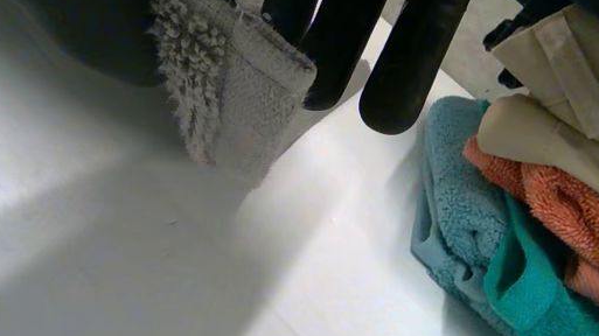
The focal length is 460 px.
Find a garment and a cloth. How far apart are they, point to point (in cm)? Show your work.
Garment: pixel (569, 57), depth: about 19.8 cm
Cloth: pixel (569, 207), depth: about 20.4 cm
Offset across the image: about 6.6 cm
Depth offset = 20.4 - 19.8 = 0.6 cm
Distance = sqrt(offset across the image^2 + depth offset^2) = sqrt(6.6^2 + 0.6^2) = 6.6 cm
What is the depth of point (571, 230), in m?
0.203
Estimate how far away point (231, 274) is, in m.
0.191
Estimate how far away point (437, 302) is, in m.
0.250
